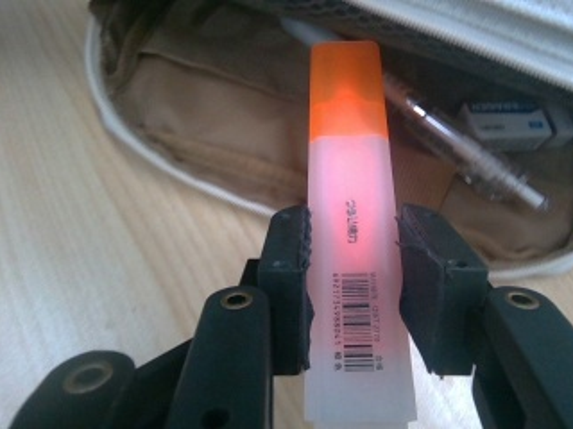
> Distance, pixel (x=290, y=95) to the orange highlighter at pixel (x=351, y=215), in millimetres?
Close to 90 millimetres.
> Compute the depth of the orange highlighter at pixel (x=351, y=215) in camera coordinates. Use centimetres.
8.8 centimetres or so.
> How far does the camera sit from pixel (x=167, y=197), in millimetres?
It's 161 millimetres away.
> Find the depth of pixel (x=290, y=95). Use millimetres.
162 millimetres.
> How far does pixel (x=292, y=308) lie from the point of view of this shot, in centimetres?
About 6.8 centimetres.
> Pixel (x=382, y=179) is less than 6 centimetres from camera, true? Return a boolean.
false
